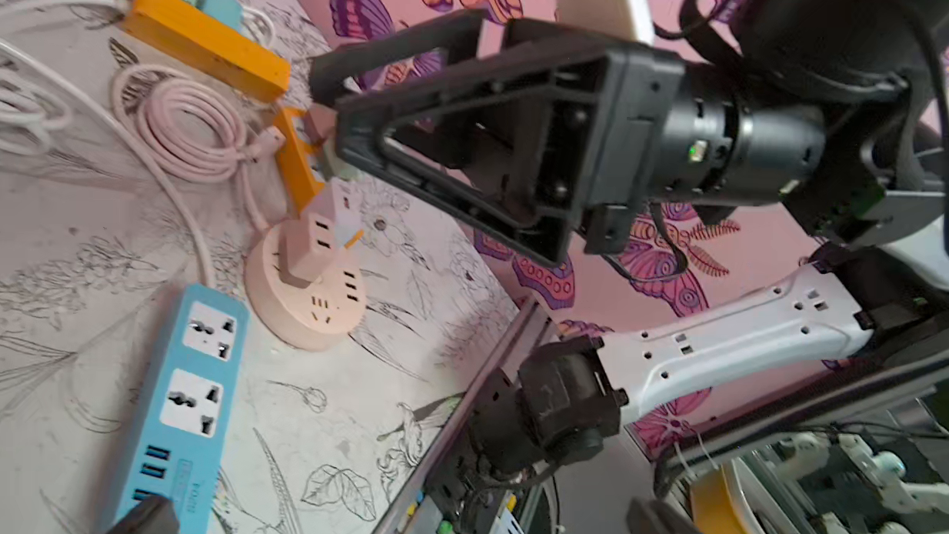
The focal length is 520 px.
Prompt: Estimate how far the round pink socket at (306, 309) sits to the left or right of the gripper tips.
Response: Left 8.2 cm.

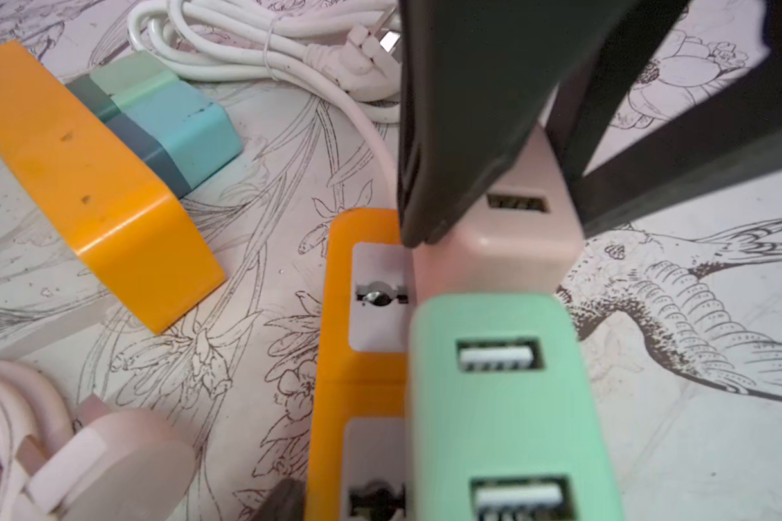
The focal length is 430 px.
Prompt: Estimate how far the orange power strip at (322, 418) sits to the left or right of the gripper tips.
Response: Left 2.1 cm.

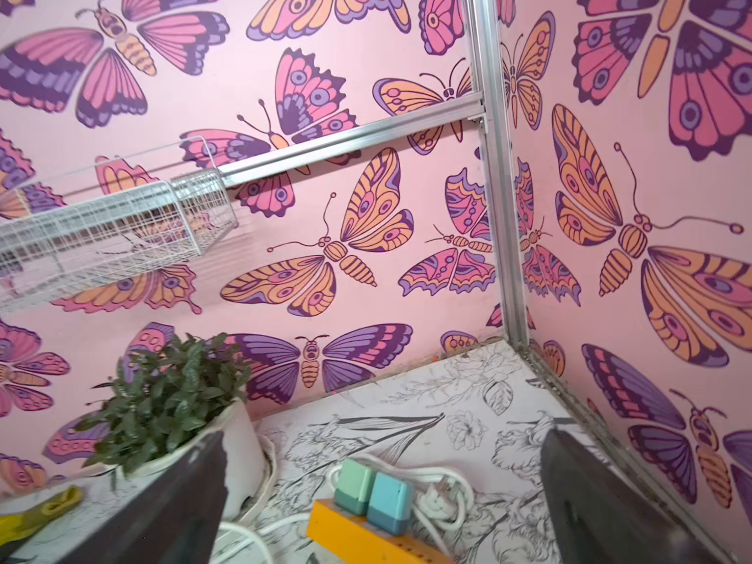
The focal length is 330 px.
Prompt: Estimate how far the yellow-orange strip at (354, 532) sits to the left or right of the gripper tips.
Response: Left 3.1 cm.

